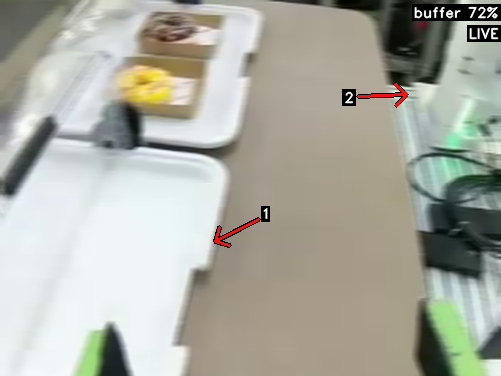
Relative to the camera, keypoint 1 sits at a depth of 62cm.
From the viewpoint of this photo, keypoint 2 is 120cm away.
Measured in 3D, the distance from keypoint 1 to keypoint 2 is 75cm.
